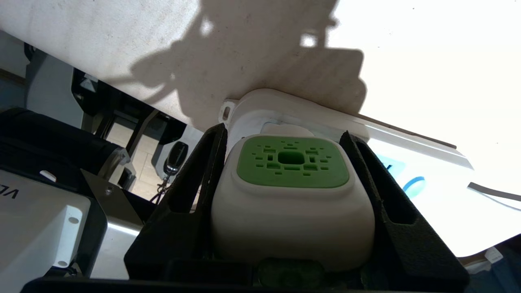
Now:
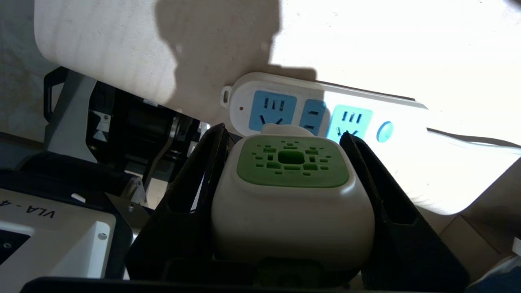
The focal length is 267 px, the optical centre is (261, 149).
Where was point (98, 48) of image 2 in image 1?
[59, 26]
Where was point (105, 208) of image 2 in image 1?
[79, 189]
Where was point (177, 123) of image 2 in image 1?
hidden
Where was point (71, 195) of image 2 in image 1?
[40, 172]
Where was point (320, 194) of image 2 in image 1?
on the gripper
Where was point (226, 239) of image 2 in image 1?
on the gripper
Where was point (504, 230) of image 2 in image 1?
hidden
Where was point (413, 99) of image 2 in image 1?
[455, 147]
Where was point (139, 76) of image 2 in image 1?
[116, 69]
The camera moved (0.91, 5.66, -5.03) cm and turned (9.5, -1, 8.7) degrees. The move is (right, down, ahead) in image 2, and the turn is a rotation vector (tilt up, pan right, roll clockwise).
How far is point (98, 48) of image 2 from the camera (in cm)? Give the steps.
Match in image 1: (59, 26)
Lens distortion: small
Corrected for the turn = (59, 26) rotated by (-9.5, 1, -8.7) degrees = (64, 106)
Parallax in y = 106 - 48 = 58 px
Pixels from centre = 106 - 149 = -43 px
Depth = (focal length * move down - pixels from centre * move ahead) / parallax = (267 * 5.66 - (-43) * (-5.03)) / 58 = (1511.22 - 216.29) / 58 = 1294.93 / 58 = 22.3 cm
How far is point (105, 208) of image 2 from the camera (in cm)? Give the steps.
Match in image 1: (79, 189)
Lens distortion: small
Corrected for the turn = (79, 189) rotated by (-9.5, 1, -8.7) degrees = (89, 263)
Parallax in y = 263 - 208 = 55 px
Pixels from centre = 263 - 149 = 114 px
Depth = (focal length * move down - pixels from centre * move ahead) / parallax = (267 * 5.66 - 114 * (-5.03)) / 55 = (1511.22 - (-573.42)) / 55 = 2084.64 / 55 = 37.9 cm
